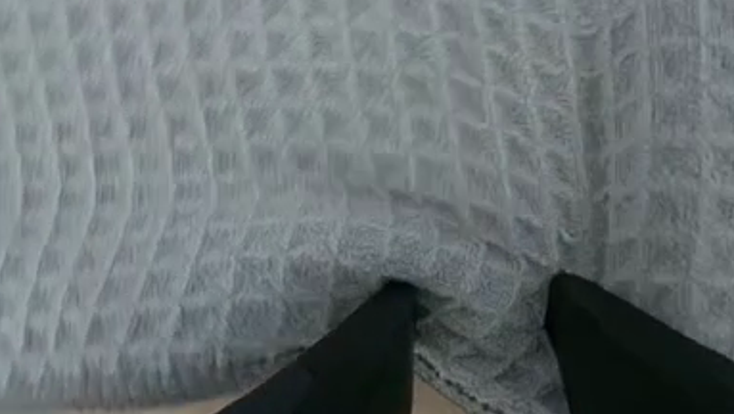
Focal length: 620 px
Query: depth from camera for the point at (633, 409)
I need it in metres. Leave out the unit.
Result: 0.073
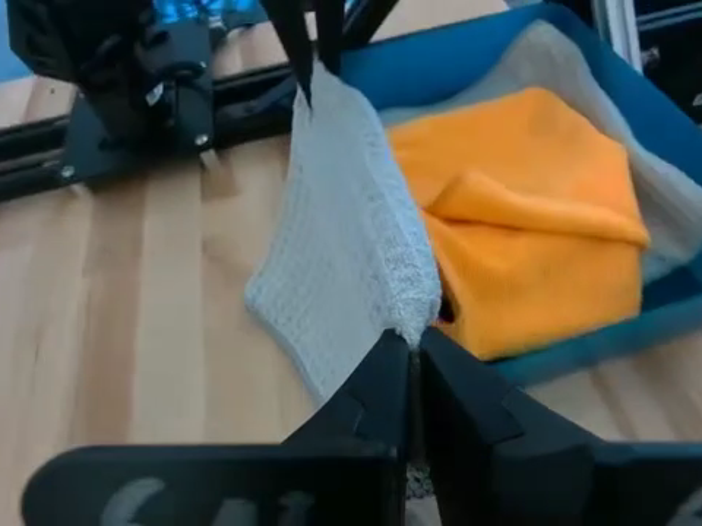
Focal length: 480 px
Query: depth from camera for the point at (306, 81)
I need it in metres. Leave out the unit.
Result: 0.204
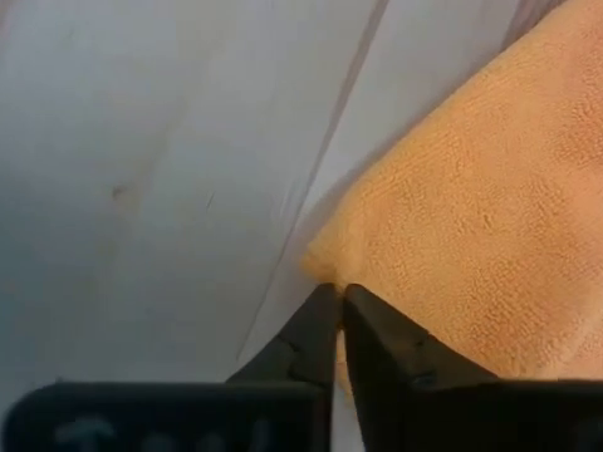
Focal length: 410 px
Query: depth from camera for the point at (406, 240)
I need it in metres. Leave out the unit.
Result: 0.123
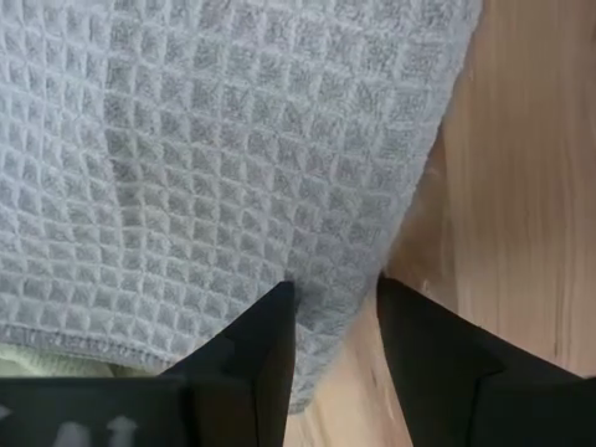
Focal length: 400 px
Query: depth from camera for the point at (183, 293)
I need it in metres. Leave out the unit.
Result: 0.118
